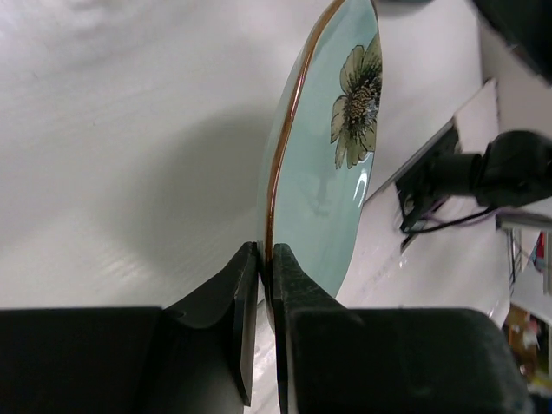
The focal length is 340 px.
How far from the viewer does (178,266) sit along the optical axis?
24.8 cm

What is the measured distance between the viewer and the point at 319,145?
17.6 cm

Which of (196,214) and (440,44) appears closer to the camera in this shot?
(196,214)

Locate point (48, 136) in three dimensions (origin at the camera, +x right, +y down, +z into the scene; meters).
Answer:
(-0.128, -0.039, 0.190)

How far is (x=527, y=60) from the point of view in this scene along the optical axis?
226 millimetres

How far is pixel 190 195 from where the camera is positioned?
251 mm

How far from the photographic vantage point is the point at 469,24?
1.909 ft

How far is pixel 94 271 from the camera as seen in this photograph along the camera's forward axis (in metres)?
0.210

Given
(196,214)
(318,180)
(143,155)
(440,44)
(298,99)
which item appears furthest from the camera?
(440,44)

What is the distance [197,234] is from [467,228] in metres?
0.571

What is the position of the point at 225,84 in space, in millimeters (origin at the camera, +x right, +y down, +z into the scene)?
(-39, -95, 264)

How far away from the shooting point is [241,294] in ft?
0.285

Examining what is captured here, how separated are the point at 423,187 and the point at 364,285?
6.86 inches

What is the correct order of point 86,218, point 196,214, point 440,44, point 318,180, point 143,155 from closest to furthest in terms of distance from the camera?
point 318,180
point 86,218
point 143,155
point 196,214
point 440,44

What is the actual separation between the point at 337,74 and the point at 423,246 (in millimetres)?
416

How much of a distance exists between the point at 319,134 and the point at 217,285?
10.7cm

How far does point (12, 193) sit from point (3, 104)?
4.6 centimetres

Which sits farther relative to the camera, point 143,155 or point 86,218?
point 143,155

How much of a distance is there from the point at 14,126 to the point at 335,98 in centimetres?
17.0

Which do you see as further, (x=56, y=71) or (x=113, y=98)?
(x=113, y=98)

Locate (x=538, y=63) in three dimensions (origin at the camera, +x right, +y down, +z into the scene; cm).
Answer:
(17.6, -9.6, 22.5)

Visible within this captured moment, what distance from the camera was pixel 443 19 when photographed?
20.17 inches

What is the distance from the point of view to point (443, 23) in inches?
20.22
